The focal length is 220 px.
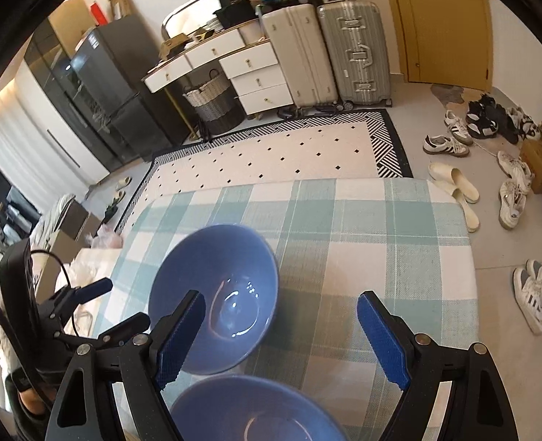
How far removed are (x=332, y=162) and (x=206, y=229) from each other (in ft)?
3.413

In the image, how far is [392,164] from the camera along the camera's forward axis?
3.362 feet

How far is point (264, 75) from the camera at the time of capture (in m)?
1.450

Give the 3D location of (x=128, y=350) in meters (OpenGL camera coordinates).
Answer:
(-0.059, -0.051, -0.065)

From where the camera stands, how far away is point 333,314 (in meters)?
0.261

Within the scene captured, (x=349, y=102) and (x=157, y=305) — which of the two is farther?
(x=349, y=102)

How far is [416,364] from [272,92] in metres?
1.811

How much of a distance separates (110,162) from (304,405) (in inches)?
134.88

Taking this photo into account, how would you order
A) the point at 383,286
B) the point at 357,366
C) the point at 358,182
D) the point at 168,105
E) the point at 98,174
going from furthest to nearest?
the point at 98,174 → the point at 168,105 → the point at 358,182 → the point at 383,286 → the point at 357,366

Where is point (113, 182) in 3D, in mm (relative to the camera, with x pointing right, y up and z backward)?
(-2092, 533, -2414)

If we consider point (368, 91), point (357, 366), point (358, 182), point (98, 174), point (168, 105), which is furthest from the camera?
point (98, 174)

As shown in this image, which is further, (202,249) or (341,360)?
(202,249)

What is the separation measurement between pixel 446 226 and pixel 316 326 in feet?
0.806

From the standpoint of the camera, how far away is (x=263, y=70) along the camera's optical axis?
141.2cm

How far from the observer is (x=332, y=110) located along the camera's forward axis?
1.465m

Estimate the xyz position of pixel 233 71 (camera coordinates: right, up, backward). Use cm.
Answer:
(-30.3, 115.5, -144.1)

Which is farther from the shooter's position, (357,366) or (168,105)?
(168,105)

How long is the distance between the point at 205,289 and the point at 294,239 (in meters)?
0.155

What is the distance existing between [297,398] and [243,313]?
15.8 centimetres

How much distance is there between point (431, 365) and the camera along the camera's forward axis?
2.13 inches

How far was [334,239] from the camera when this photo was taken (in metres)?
0.323

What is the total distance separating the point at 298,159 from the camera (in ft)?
4.241

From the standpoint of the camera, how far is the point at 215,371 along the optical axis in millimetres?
184
